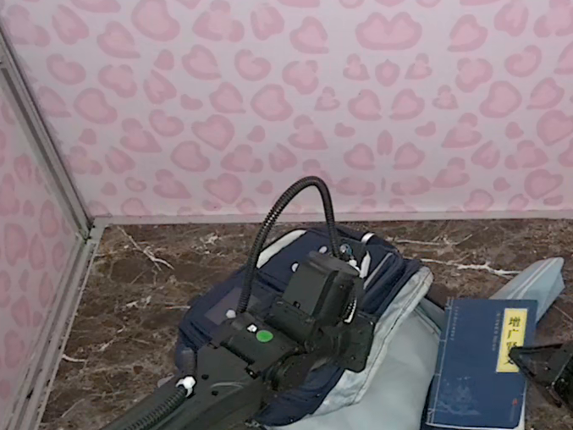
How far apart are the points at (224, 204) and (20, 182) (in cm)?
35.9
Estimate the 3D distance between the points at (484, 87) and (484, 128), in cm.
8.1
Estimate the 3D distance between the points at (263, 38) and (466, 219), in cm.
50.8
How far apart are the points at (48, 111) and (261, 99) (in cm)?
36.5
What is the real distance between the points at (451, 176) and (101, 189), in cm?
66.7
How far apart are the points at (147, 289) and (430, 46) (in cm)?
63.7
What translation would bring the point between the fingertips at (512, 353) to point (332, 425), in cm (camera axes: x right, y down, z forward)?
-24.1, 11.7, 9.2
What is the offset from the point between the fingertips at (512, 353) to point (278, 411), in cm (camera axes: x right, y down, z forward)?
-31.7, 9.3, 7.1
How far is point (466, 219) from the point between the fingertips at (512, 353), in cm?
44.7
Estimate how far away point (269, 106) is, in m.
1.081
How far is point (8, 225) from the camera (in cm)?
103.7
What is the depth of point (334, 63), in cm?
102.4
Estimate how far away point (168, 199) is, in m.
1.232
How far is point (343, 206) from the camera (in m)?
1.256
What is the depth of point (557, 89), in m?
1.063
